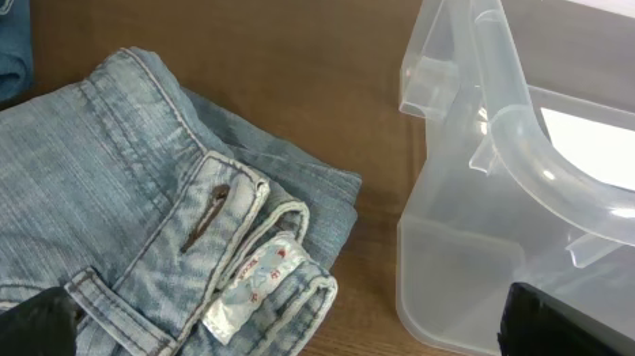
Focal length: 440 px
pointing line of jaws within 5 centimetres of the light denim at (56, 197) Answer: No.
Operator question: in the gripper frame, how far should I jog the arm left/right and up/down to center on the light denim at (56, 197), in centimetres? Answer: Left by 10.2 centimetres, down by 3.0 centimetres.
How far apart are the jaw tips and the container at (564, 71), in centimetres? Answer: Roughly 37.3 centimetres.
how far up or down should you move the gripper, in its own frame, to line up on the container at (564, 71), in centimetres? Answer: Down by 2.8 centimetres.
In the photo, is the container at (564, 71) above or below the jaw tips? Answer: Above.
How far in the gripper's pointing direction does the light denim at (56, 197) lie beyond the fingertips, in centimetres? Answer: Roughly 9.2 centimetres.
